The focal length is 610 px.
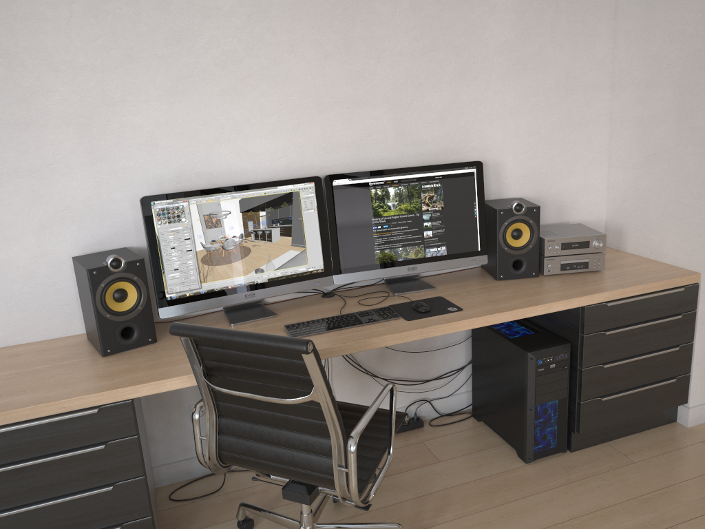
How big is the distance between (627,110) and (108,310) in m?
2.49

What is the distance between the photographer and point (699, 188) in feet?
8.63

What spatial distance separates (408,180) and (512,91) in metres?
0.71

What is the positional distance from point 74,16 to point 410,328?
64.5 inches

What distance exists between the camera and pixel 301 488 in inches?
79.8

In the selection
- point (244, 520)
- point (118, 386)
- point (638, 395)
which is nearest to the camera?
point (118, 386)

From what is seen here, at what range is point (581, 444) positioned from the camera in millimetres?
2734

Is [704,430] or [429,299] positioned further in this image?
[704,430]

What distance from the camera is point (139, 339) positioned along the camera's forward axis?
223cm

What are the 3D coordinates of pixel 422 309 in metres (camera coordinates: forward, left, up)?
(2.40, -0.27, -0.18)

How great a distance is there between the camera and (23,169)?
7.26 ft

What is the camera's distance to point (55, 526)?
1951 mm

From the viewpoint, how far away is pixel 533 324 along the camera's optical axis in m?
2.82

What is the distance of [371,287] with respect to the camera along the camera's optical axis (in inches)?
109

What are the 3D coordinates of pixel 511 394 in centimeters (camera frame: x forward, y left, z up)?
(269, -70, -57)

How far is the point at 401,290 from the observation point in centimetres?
268

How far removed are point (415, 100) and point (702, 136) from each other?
1.22 metres

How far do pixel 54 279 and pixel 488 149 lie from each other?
1.94 meters

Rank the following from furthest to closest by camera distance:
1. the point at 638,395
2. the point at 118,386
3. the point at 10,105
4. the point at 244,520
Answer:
the point at 638,395 → the point at 244,520 → the point at 10,105 → the point at 118,386

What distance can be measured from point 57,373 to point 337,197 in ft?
4.04

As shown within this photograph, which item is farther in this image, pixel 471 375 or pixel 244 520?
pixel 471 375

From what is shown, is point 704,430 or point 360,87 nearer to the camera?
point 360,87

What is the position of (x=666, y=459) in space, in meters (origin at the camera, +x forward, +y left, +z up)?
(2.64, -1.36, -0.84)
